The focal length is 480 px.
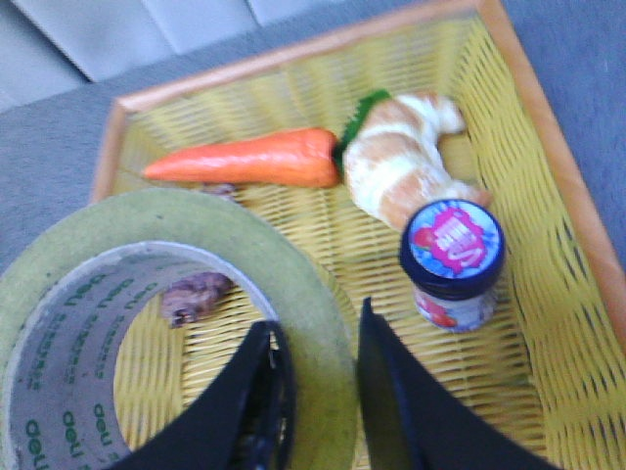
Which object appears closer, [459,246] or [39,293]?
[39,293]

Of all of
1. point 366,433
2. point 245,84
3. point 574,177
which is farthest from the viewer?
point 245,84

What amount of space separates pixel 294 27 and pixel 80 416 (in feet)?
1.28

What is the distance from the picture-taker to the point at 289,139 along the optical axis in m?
0.32

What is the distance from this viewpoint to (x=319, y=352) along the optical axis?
0.10 metres

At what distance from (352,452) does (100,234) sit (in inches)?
2.75

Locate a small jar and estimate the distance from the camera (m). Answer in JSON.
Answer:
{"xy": [452, 257], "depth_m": 0.218}

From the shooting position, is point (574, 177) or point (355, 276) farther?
point (355, 276)

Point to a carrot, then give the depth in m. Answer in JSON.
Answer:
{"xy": [245, 160], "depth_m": 0.327}

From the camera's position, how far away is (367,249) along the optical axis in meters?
0.32

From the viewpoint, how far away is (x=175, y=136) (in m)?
0.36

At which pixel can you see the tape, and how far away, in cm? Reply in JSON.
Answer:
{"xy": [187, 235], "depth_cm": 10.5}

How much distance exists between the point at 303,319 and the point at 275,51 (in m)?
0.27

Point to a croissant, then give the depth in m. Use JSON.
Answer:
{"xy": [401, 163], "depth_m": 0.274}

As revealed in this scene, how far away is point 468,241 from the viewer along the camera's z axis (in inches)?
8.61

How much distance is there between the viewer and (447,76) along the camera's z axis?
0.33m

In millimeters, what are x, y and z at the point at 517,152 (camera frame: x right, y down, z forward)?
(116, -40, 271)

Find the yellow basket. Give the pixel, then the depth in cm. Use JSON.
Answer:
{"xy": [293, 59], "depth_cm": 32.8}

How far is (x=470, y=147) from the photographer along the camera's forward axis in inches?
12.62

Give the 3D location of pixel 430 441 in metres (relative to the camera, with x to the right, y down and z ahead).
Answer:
(0.016, 0.029, 0.065)

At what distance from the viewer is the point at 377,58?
1.086 feet

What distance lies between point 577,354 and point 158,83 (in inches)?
15.78
